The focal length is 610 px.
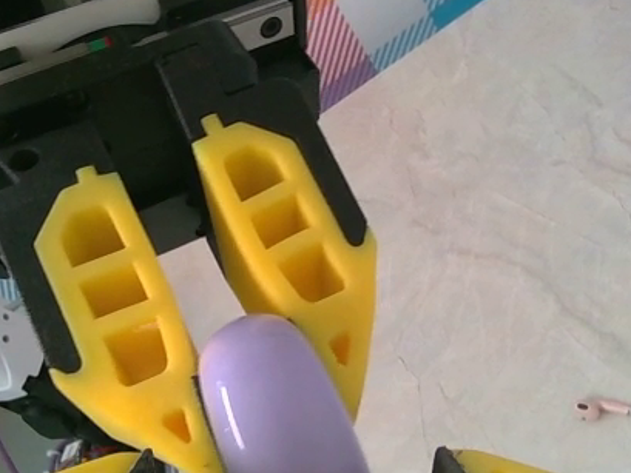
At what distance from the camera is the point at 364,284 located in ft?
0.391

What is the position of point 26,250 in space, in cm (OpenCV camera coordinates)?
(-5.4, 0.3, 11.0)

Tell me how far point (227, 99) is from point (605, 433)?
0.356m

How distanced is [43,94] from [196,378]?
0.215 feet

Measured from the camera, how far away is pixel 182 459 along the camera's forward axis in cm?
10.6

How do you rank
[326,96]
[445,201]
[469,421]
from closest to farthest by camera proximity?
[469,421] < [445,201] < [326,96]

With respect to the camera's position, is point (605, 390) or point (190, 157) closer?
point (190, 157)

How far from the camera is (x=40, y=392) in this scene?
0.490 m

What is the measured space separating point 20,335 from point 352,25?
19.65 inches

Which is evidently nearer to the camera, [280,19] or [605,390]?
[280,19]

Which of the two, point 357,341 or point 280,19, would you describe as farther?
point 280,19

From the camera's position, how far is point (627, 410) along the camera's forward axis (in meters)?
0.379

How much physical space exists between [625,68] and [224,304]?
42.6 centimetres

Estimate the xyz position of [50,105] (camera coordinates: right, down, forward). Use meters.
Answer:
(-0.054, -0.027, 0.122)

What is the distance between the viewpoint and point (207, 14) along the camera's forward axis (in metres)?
0.143

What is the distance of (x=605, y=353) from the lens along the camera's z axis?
40.7 cm

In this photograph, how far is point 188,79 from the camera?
0.410 feet

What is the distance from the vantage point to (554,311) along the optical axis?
44.1 centimetres

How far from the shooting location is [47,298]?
0.353 ft

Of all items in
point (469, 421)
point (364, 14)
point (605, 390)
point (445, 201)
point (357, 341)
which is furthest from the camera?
point (364, 14)

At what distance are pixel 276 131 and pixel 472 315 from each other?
38.1cm

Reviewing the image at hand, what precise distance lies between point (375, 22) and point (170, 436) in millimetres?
697

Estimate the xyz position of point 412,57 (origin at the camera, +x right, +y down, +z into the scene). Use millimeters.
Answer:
(107, -199, 689)
